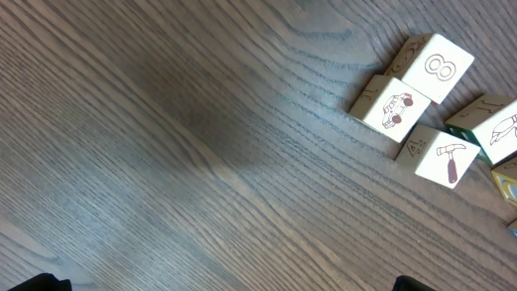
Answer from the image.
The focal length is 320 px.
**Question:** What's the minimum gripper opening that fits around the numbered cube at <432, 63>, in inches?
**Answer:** 1.5in

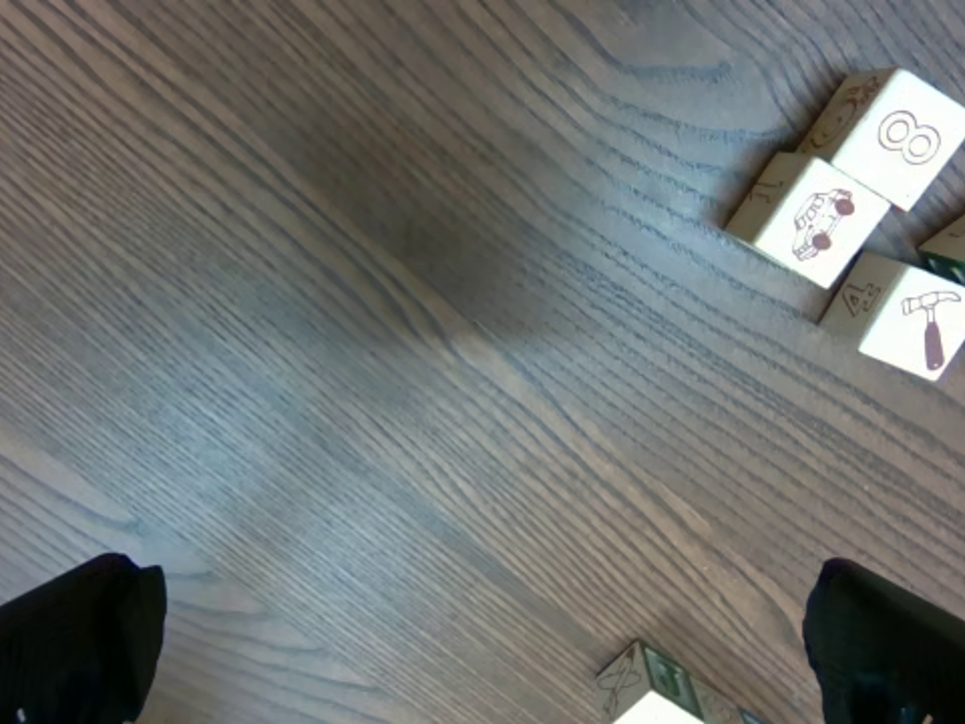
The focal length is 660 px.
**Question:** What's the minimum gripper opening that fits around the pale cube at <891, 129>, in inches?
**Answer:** 1.5in

